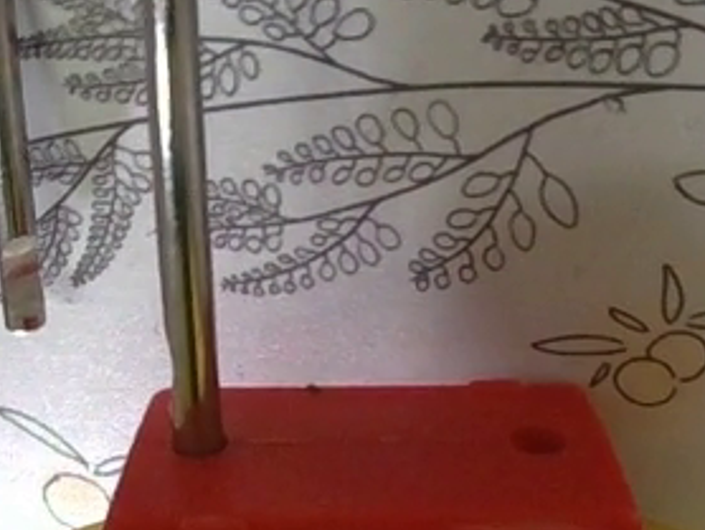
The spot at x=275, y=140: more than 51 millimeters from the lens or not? Yes
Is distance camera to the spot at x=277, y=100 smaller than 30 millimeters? No
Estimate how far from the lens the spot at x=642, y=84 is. 76 millimeters
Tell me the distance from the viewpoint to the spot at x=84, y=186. 94 millimeters
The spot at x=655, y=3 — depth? 73 millimeters
